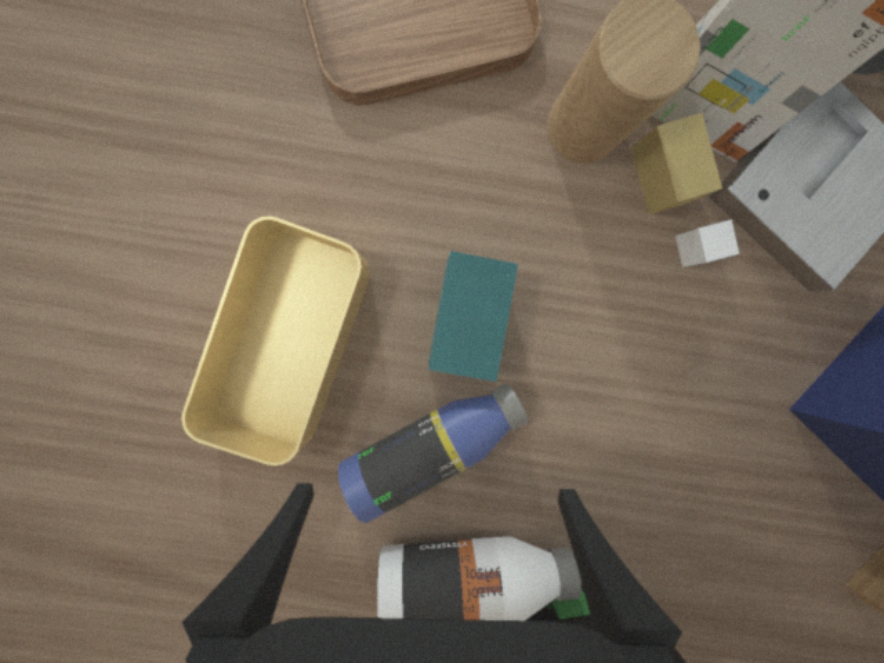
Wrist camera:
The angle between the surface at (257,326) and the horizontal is 0°.
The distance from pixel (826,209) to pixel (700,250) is 9.9 cm.
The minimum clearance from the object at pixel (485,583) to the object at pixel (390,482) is 2.3 cm.
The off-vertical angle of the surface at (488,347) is 90°.
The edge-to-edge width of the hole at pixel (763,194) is 0.8 cm.
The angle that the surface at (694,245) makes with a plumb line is 0°.
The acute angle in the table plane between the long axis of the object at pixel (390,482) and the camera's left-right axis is 28°.
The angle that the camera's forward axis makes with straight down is 3°.
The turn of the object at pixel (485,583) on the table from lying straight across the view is 3°.
